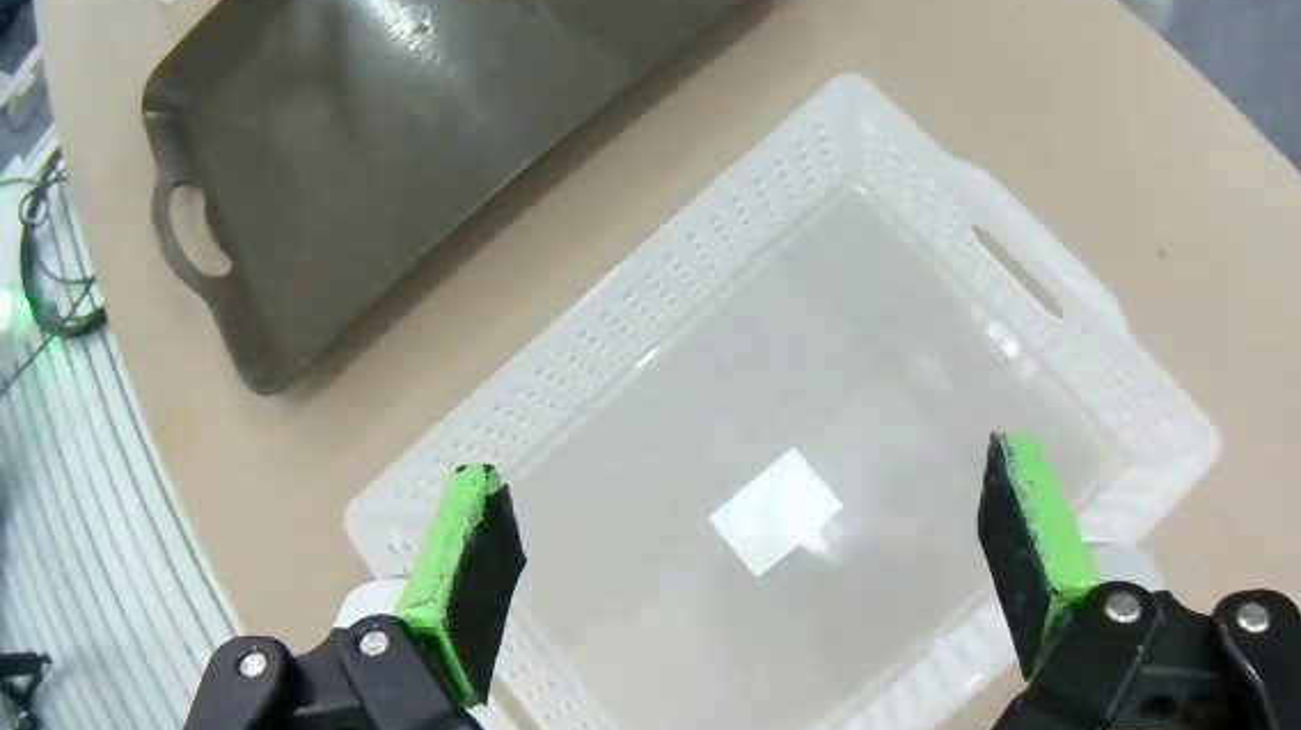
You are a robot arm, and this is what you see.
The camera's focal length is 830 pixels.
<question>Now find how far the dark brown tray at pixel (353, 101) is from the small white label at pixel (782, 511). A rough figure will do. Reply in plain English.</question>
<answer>Roughly 35 cm in a straight line.</answer>
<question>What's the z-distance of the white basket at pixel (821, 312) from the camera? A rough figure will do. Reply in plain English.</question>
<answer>Roughly 39 cm.</answer>
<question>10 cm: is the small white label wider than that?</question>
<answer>no</answer>
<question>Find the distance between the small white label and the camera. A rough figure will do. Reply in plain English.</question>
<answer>I'd say 36 cm.</answer>
